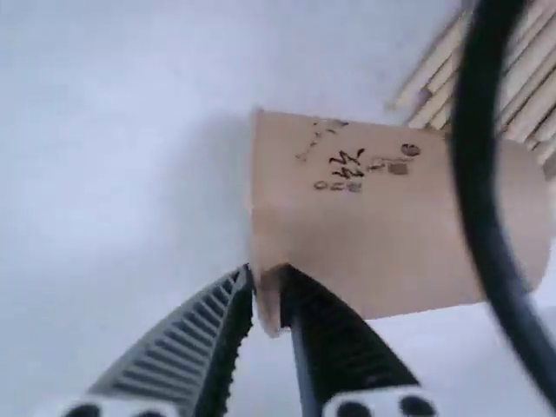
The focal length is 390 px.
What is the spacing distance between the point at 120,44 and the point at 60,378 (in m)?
0.156

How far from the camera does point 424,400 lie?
0.075m

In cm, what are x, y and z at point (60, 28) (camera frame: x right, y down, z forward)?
(-7.0, -5.8, 12.6)

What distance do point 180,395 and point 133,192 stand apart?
9.2cm

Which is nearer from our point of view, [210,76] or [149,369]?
[149,369]

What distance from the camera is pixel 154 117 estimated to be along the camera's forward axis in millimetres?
141

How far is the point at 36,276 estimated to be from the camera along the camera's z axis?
16.3cm

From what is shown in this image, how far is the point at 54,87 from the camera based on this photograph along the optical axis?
13.3cm

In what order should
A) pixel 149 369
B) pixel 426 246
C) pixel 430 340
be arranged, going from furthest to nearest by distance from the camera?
pixel 430 340, pixel 426 246, pixel 149 369

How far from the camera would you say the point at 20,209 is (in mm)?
150

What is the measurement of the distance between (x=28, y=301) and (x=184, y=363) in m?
0.116

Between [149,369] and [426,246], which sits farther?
[426,246]

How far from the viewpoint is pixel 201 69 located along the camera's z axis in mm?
136

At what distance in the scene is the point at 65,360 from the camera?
0.184 m

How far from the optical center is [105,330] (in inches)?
7.05

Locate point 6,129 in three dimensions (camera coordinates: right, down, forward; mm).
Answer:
(-95, -28, 137)

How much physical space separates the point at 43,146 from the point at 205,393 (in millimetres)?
110
